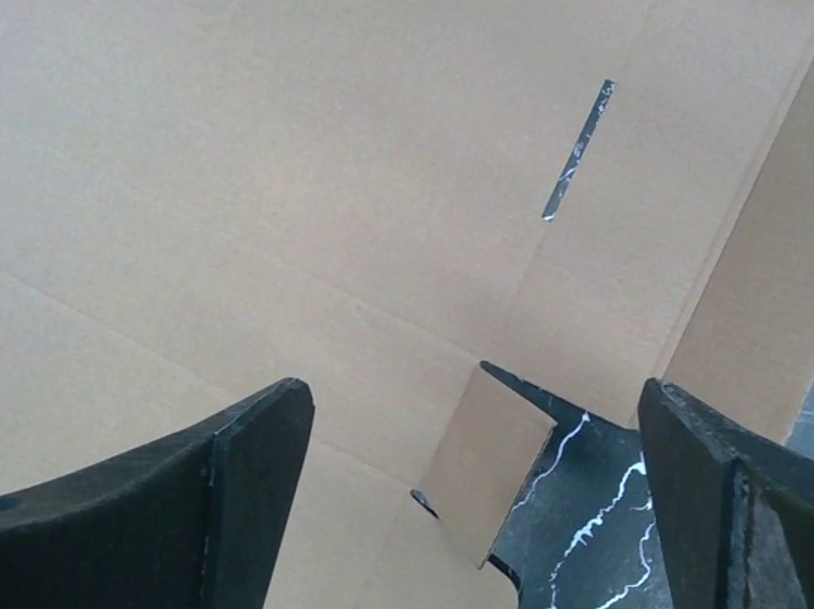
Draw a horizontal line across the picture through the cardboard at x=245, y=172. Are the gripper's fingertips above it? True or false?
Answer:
false
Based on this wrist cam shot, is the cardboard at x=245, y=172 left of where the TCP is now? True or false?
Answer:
true
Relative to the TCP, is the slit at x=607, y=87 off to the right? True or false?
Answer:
true
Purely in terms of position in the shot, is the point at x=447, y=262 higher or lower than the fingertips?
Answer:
higher
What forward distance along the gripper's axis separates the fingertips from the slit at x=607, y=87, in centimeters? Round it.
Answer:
15
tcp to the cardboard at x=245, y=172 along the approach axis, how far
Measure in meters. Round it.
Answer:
0.14
